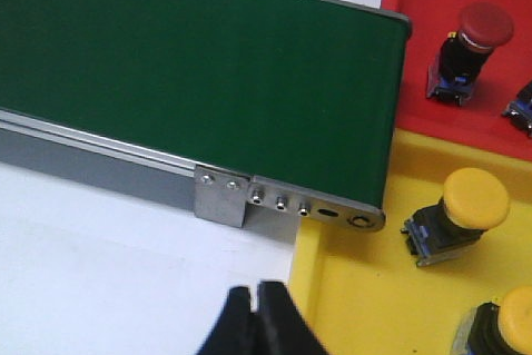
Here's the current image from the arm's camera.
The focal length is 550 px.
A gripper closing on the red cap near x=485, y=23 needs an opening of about 4 centimeters.
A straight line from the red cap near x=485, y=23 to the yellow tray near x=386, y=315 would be 20 centimeters long.
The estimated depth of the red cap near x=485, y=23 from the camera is 37 centimeters.
